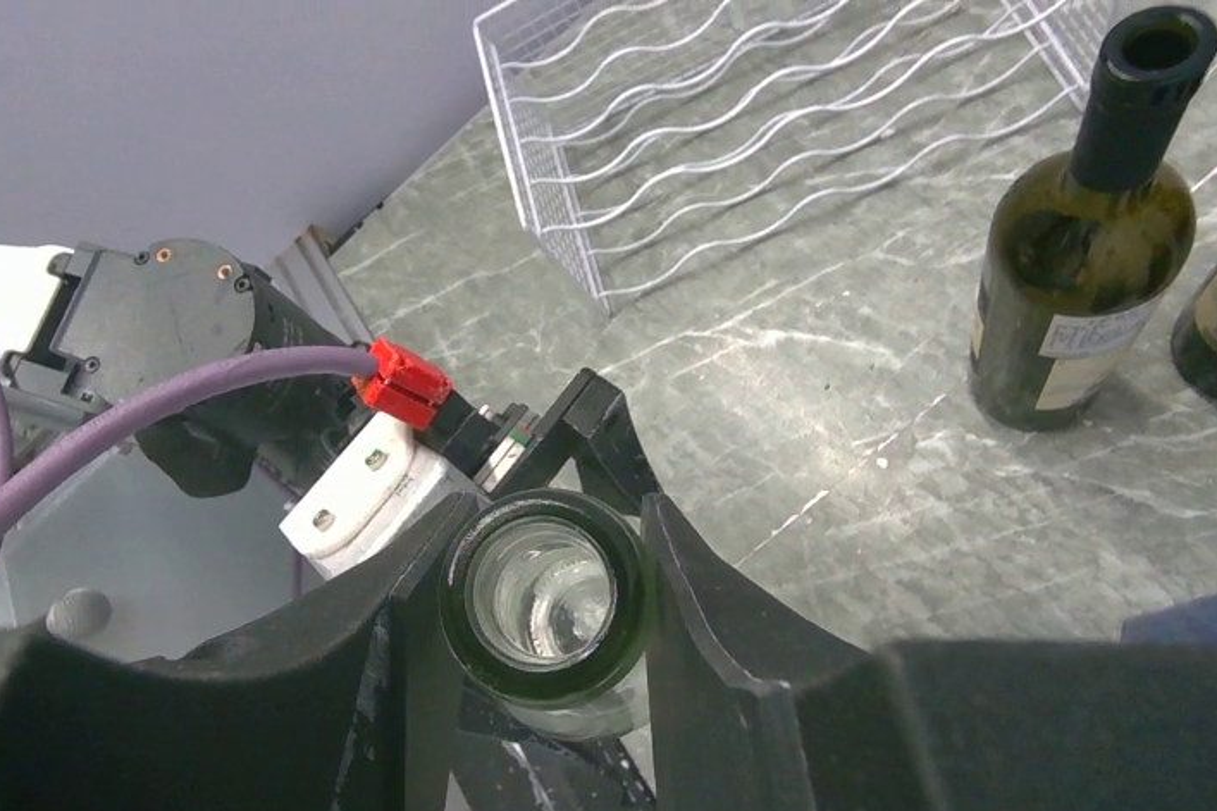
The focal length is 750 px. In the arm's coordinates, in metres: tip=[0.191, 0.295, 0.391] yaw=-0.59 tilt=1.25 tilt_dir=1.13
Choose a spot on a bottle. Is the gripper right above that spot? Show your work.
Bottle: pixel (1090, 236)
Spot straight below the gripper: (820, 625)
Gap right in the picture ≈ 0.144 m
Gap up in the picture ≈ 0.130 m
Picture right, in the arm's axes = (cos(yaw), sin(yaw)) = (cos(-0.59), sin(-0.59)) = (0.831, -0.556)
Picture up, in the arm's axes = (-sin(yaw), cos(yaw)) = (0.556, 0.831)
Move = gap right × picture right + gap up × picture up = 0.144 × (0.831, -0.556) + 0.130 × (0.556, 0.831) = (0.192, 0.028) m
Target = tip + move = (0.191, 0.295) + (0.192, 0.028) = (0.383, 0.323) m
Distance to move = √(0.192² + 0.028²) = 0.194 m
Lined up (within 0.02 m)? 0.194 ≥ 0.02, so no
